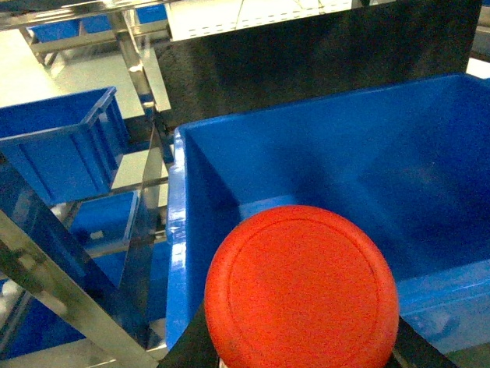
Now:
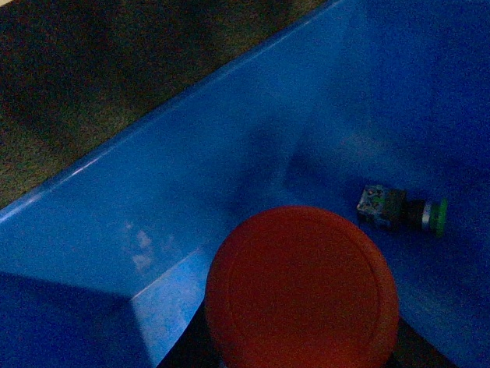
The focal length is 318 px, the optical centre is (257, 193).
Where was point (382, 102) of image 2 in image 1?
[446, 153]
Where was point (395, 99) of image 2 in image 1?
[455, 153]
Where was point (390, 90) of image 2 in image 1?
[454, 146]
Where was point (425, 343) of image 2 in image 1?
on the gripper
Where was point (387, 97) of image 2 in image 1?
[451, 150]
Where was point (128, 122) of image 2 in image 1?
[296, 99]
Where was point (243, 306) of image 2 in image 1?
on the gripper
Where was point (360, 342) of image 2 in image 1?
on the gripper
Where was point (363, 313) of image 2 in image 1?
on the gripper
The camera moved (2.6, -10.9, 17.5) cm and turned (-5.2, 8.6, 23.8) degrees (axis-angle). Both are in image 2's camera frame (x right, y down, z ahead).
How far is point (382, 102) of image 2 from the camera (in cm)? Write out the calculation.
In image 1: (446, 153)
Lens distortion: small
Corrected for the turn = (446, 153) rotated by (5.2, -8.6, -23.8) degrees = (356, 67)
Shift in y = 67 − 102 = -35 px
Pixels from centre = 67 − 193 = -126 px
Depth = (focal length × move down − pixels from centre × move ahead) / shift = (318 × (-10.9) − (-126) × 17.5) / (-35) = (-3466.2 − (-2205)) / (-35) = -1261.2 / (-35) = 36.0 cm
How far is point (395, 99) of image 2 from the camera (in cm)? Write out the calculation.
In image 1: (455, 153)
Lens distortion: small
Corrected for the turn = (455, 153) rotated by (5.2, -8.6, -23.8) degrees = (363, 64)
Shift in y = 64 − 99 = -35 px
Pixels from centre = 64 − 193 = -129 px
Depth = (focal length × move down − pixels from centre × move ahead) / shift = (318 × (-10.9) − (-129) × 17.5) / (-35) = (-3466.2 − (-2257.5)) / (-35) = -1208.7 / (-35) = 34.5 cm
